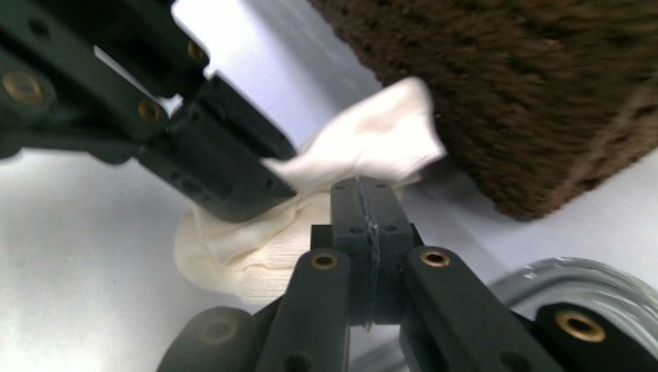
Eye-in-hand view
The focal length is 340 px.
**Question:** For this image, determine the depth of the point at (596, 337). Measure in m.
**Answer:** 0.051 meters

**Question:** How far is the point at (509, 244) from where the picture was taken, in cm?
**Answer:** 12.3 centimeters

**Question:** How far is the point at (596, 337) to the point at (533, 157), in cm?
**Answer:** 6.4 centimeters

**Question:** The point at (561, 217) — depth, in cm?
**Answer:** 12.6 centimeters

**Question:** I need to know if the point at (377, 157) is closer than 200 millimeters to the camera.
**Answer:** Yes

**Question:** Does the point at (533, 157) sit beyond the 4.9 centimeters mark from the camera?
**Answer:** Yes

